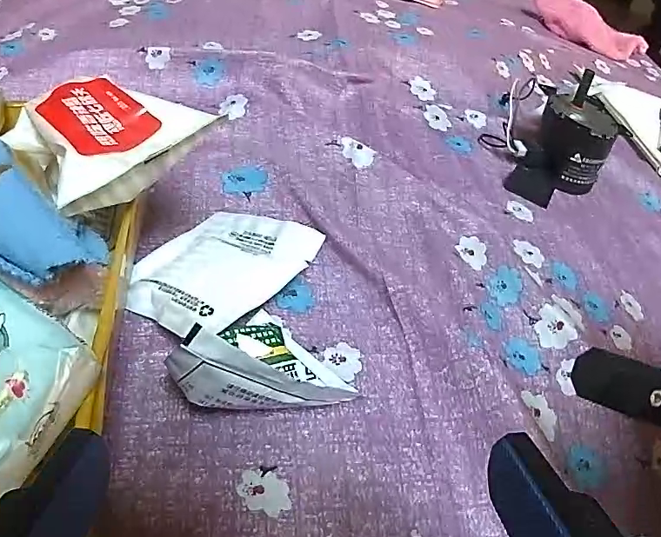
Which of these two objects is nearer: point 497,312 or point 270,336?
point 270,336

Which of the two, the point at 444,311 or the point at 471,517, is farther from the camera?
the point at 444,311

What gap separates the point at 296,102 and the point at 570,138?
186 millimetres

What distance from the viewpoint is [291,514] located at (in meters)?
0.174

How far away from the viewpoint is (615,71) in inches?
22.09

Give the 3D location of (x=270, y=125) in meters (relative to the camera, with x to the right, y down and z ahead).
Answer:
(-0.037, -0.092, 0.333)

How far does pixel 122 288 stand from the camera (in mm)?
183

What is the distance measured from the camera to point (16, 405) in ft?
0.394

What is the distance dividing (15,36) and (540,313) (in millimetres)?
461

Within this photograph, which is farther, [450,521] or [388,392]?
[388,392]

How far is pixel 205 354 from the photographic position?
18.8 cm

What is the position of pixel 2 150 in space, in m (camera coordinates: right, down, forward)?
(-0.116, -0.044, 0.162)

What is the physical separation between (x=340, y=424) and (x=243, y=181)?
0.151 m

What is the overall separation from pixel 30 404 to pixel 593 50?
72.3cm

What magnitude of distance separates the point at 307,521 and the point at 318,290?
0.109 metres

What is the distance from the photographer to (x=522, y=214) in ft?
1.046

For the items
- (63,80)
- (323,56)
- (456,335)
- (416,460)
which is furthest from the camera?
(323,56)

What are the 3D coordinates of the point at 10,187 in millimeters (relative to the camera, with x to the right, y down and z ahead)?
(-106, -29, 154)

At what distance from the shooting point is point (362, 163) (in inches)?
12.27

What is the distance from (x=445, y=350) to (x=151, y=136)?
0.153 metres

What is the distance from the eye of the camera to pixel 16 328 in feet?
0.440

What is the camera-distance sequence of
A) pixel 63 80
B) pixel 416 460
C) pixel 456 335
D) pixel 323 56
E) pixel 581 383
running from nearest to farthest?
1. pixel 581 383
2. pixel 416 460
3. pixel 456 335
4. pixel 63 80
5. pixel 323 56

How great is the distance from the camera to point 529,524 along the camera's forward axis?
86mm
